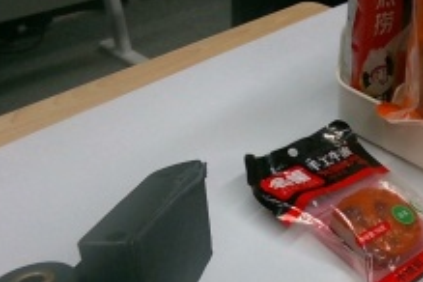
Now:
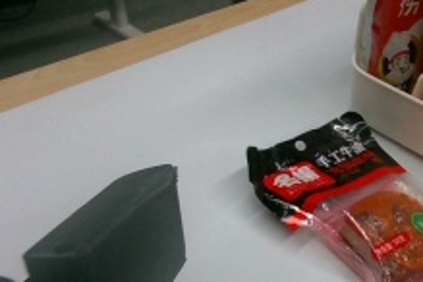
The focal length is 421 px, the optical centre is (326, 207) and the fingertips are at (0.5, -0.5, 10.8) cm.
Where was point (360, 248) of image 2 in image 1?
[346, 237]
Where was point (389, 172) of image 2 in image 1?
[373, 172]
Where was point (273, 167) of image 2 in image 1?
[269, 171]
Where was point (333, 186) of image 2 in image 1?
[322, 186]
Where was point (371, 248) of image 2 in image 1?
[356, 236]
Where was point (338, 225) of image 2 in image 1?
[328, 219]
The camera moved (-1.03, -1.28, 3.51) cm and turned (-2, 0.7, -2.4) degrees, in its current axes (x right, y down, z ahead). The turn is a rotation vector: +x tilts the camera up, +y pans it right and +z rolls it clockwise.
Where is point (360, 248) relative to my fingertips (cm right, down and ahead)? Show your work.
Match in image 1: (346, 237)
Lens distortion: small
With the camera's turn undone = (346, 237) rotated by (2, -0.7, 2.4) degrees = (340, 223)
Parallax in y = 223 − 248 = -25 px
Pixels from centre = 223 − 207 = 16 px
Depth = (focal length × move down − pixels from centre × move ahead) ÷ parallax = (421 × (-1.28) − 16 × 3.51) ÷ (-25) = (-538.88 − 56.16) ÷ (-25) = -595.04 ÷ (-25) = 23.8 cm
Right of the camera = (x − centre x) × depth ÷ focal length = (360 − 326) × 23.8 ÷ 421 = 1.9 cm
Down from the camera = (y − centre y) × depth ÷ focal length = (248 − 207) × 23.8 ÷ 421 = 2.3 cm
Offset = (right, down, depth) − fingertips = (1.9, 2.3, 23.8) − (0.5, -0.5, 10.8) = (1.4, 2.8, 13.0) cm
Would closing now pinch that exact spot? no
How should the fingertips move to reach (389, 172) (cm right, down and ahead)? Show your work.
Match in image 1: (373, 172)
Lens distortion: small
With the camera's turn undone = (373, 172) rotated by (2, -0.7, 2.4) degrees = (370, 159)
Parallax in x = 370 − 389 = -19 px
Pixels from centre = 370 − 326 = 44 px
Depth = (focal length × move right − pixels from centre × move ahead) ÷ parallax = (421 × (-1.03) − 44 × 3.51) ÷ (-19) = (-433.63 − 154.44) ÷ (-19) = -588.07 ÷ (-19) = 31.0 cm
Right of the camera = (x − centre x) × depth ÷ focal length = (389 − 326) × 31.0 ÷ 421 = 4.6 cm
Down from the camera = (y − centre y) × depth ÷ focal length = (172 − 207) × 31.0 ÷ 421 = -2.6 cm
Offset = (right, down, depth) − fingertips = (4.6, -2.6, 31.0) − (0.5, -0.5, 10.8) = (4.1, -2.1, 20.2) cm
Would closing now pinch that exact spot? no
